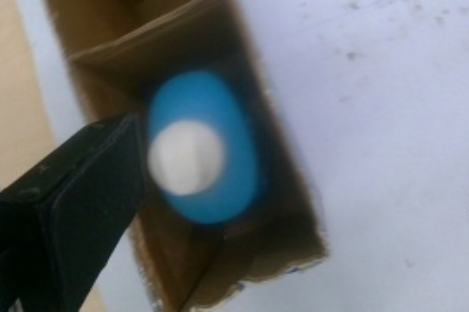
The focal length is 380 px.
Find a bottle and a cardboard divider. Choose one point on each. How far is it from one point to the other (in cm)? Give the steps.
Bottle: pixel (200, 148), depth ≈ 16.2 cm
Cardboard divider: pixel (153, 26), depth ≈ 20.9 cm
Difference across the image ≈ 7.1 cm
Depth difference = 20.9 − 16.2 = 4.7 cm
Distance = √(difference across the image² + depth difference²) = √(7.1² + 4.7²) = 8.5 cm
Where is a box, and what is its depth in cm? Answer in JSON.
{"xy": [113, 94], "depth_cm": 24.0}
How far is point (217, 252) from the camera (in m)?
0.303
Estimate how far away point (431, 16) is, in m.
0.356
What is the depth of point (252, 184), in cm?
19.6
